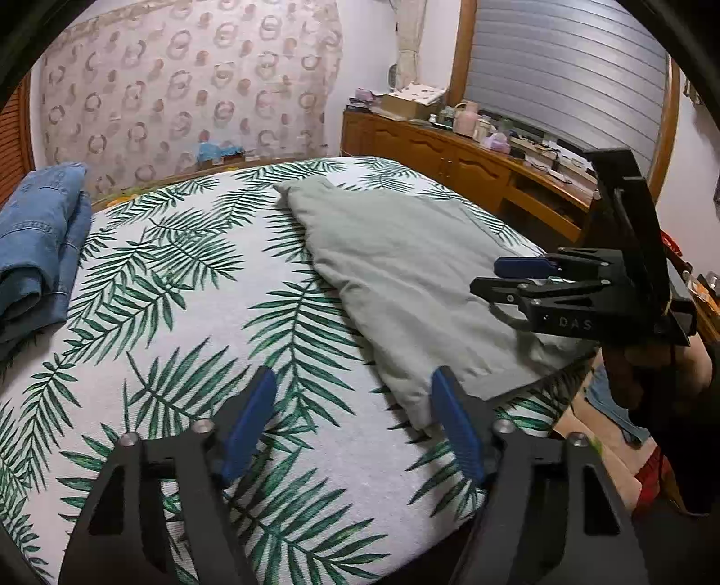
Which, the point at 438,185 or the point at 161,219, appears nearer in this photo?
the point at 161,219

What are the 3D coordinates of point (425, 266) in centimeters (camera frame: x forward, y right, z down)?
(19.5, 5.2, -2.6)

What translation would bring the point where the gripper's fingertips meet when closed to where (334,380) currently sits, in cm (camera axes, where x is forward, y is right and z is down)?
(0.7, -0.9, 0.4)

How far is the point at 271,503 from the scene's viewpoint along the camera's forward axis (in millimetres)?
89

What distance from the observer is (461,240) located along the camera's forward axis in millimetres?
237

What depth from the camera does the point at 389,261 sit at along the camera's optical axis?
192 mm

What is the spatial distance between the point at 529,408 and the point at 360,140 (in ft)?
6.73

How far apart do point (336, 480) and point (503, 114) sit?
6.196 ft

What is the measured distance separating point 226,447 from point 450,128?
1.85 meters

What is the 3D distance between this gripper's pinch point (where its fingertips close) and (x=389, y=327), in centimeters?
3.5

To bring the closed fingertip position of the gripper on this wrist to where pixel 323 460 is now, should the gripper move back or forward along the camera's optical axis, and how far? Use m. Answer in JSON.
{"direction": "back", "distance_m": 0.024}

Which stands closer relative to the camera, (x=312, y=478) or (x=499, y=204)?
(x=312, y=478)

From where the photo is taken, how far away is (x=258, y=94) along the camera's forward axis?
4.614 feet

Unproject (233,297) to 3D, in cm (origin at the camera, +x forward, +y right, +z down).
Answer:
(17.2, -7.8, -0.4)

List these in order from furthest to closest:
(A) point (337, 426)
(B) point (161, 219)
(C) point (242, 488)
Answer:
(B) point (161, 219) → (A) point (337, 426) → (C) point (242, 488)

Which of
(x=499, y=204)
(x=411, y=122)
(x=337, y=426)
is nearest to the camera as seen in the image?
(x=337, y=426)

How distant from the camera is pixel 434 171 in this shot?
1.36m

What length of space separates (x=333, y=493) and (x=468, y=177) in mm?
1433

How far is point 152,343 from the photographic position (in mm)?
135

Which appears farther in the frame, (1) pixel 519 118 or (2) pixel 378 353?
(1) pixel 519 118

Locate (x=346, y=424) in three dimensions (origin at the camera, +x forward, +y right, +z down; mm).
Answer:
(121, -3, 56)

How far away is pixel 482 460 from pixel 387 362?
77mm

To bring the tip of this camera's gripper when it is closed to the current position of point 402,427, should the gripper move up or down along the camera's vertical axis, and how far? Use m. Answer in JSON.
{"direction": "down", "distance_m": 0.024}

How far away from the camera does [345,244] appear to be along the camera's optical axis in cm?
19.7

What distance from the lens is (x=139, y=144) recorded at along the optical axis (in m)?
1.18

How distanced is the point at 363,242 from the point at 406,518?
0.17 m

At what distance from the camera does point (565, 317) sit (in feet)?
0.36
